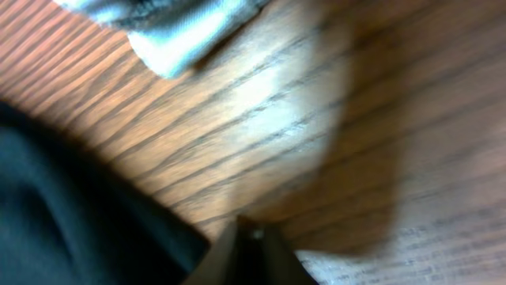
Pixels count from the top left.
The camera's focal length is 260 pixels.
Q1. Relative to my gripper, is the black cloth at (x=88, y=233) on the left or the right?
A1. Left

Q2. What's the approach distance from the fingertips to the black cloth, in mm?
A2. 6 mm

